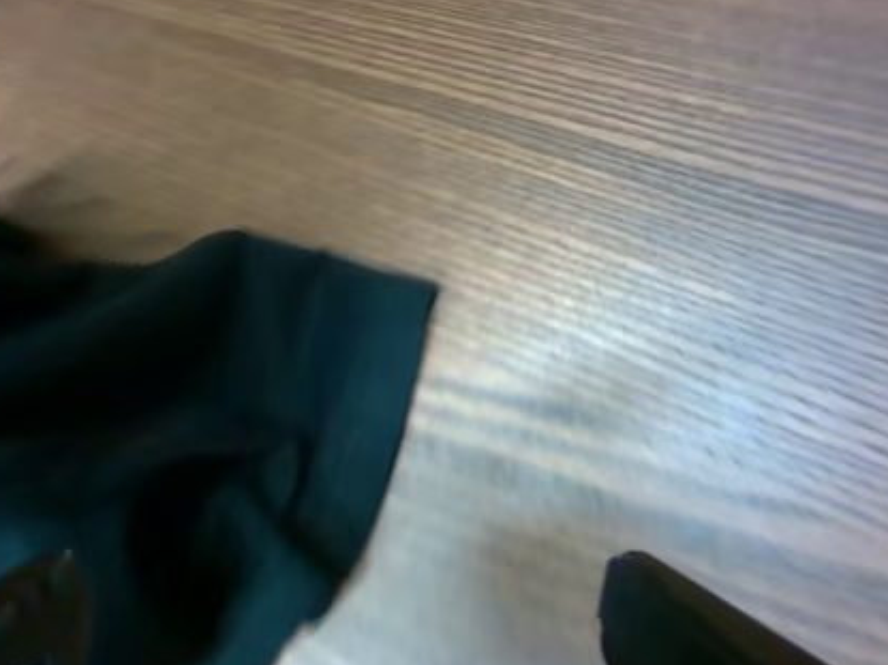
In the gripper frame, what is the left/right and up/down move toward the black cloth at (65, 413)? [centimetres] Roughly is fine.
Left: 11 cm, then down: 7 cm.
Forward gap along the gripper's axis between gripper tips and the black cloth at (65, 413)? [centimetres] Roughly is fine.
Roughly 17 cm.
